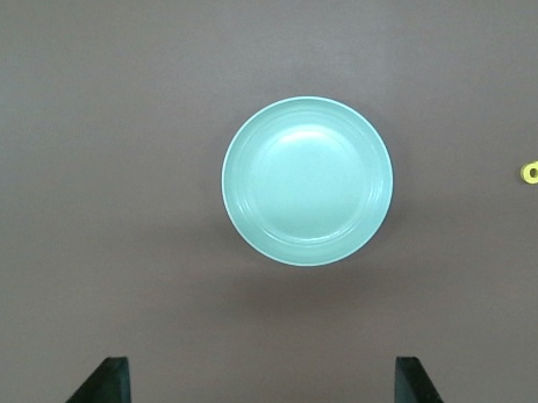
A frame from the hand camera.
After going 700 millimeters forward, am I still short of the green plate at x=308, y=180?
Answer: no
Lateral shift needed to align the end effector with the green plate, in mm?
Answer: right 29 millimeters
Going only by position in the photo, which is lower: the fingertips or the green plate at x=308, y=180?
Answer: the fingertips
